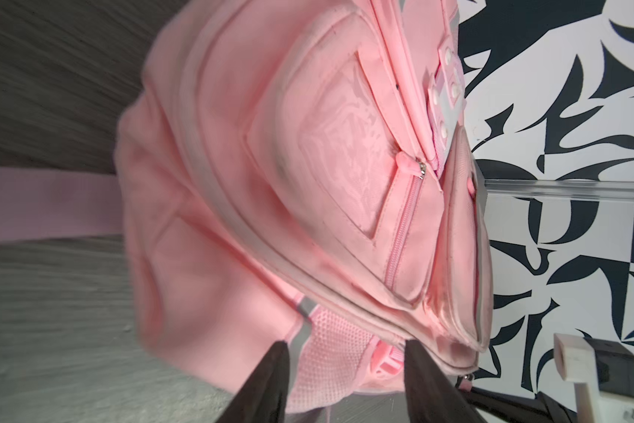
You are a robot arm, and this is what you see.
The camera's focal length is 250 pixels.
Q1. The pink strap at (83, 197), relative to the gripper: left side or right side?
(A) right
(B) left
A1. B

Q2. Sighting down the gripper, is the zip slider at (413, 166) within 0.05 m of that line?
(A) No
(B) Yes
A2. A

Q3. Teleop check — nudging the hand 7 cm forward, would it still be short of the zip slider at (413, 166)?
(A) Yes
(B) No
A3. A

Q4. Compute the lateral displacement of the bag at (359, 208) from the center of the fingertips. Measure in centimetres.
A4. 1.2 cm to the right

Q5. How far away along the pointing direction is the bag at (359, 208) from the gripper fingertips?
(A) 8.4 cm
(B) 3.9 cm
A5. A

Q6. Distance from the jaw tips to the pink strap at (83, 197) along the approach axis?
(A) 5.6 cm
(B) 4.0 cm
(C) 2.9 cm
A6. B

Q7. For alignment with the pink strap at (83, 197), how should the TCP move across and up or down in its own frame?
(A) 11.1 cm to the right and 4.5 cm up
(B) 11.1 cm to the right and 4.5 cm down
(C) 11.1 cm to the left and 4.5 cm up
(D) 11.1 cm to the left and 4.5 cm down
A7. C

